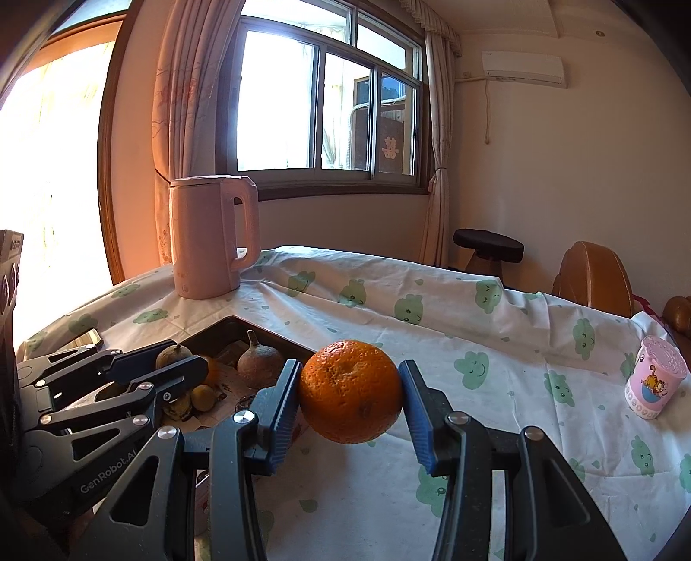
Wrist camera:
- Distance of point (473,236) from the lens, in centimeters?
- 186.3 cm from the camera.
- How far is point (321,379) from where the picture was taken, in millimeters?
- The depth is 99 mm.
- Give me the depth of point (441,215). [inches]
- Somewhere near 84.8 in.
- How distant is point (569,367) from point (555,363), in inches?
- It comes to 1.1 in.
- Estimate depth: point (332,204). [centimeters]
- Point (332,204) sits about 150.8 cm away.
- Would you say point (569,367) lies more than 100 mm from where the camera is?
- yes
